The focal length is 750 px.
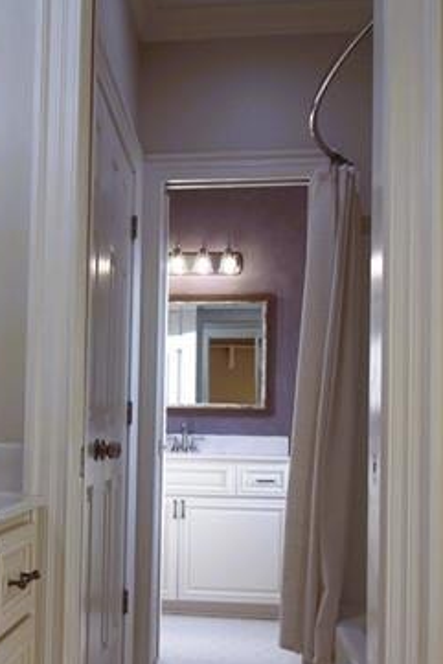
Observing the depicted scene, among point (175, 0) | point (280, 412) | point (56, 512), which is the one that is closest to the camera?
point (56, 512)

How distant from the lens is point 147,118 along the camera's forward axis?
3.14m

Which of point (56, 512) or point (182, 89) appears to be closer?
point (56, 512)

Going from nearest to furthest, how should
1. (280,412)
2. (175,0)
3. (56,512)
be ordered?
(56,512) < (175,0) < (280,412)

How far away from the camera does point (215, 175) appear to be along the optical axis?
313cm

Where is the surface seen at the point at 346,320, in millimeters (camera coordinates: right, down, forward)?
(461, -32, 2937)

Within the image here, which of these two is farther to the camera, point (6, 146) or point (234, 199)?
point (234, 199)

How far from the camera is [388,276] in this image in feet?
4.95

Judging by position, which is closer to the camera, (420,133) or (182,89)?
(420,133)

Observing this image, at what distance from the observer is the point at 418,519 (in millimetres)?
1437

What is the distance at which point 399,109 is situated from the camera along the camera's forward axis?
1552mm

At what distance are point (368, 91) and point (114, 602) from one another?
220cm

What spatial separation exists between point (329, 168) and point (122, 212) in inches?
33.1

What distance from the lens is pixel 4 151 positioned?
155 centimetres

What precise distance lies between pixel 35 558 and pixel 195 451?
297 cm

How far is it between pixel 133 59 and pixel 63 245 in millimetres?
1730

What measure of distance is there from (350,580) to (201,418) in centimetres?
169

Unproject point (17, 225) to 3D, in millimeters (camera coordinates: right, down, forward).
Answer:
(-422, -218, 1529)

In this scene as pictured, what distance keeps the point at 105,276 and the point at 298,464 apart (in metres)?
1.21

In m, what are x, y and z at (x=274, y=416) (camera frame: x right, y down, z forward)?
(0.30, 0.50, 4.43)

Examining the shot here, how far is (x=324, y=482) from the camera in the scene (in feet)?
9.40

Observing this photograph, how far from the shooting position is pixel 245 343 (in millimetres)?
4533

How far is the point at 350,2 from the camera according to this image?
10.3 ft
